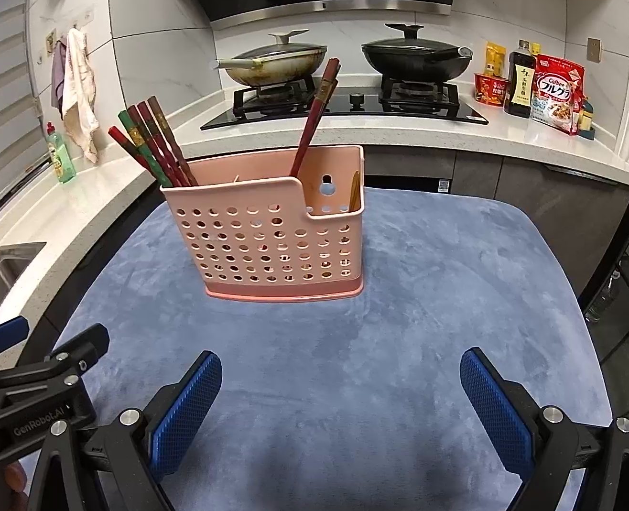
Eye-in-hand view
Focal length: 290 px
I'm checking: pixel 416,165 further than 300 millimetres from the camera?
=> Yep.
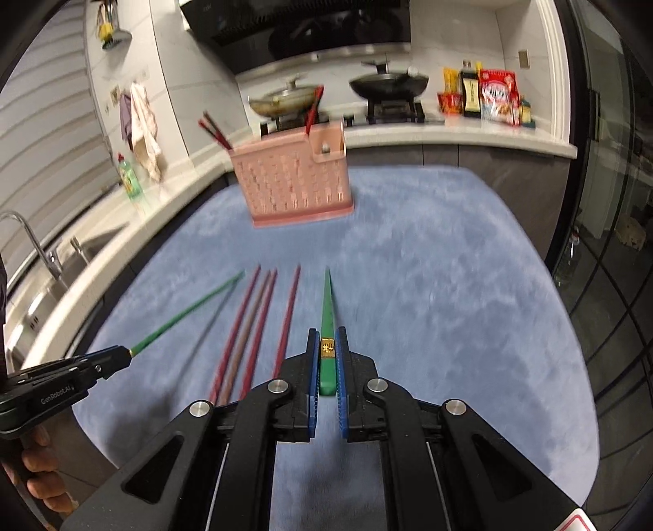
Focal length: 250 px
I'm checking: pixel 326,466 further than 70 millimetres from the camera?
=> Yep.
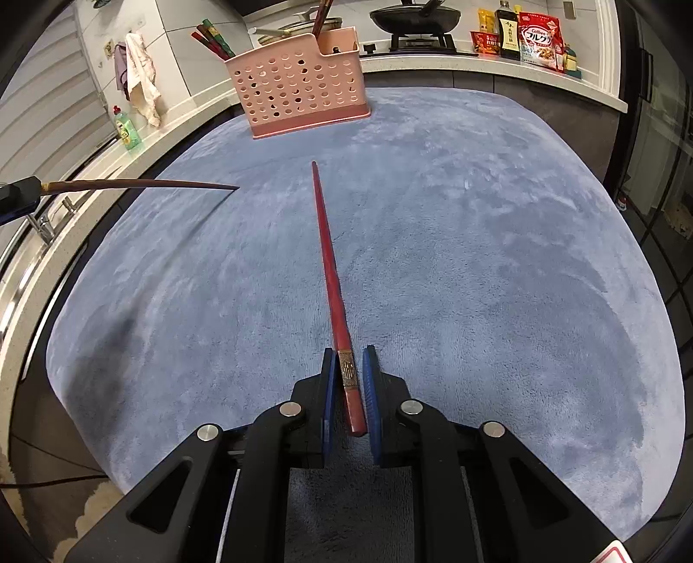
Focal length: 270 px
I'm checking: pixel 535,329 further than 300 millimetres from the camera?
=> Nope.
